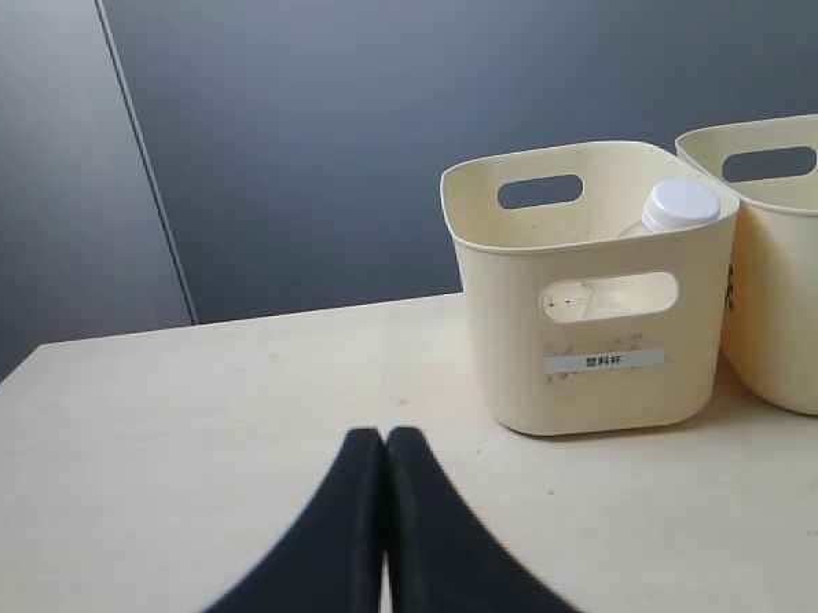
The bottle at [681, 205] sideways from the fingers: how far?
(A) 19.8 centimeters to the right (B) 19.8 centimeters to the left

A

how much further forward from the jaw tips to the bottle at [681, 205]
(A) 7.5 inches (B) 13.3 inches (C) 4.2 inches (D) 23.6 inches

B

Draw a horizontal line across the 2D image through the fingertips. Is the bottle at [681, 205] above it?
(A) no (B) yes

B

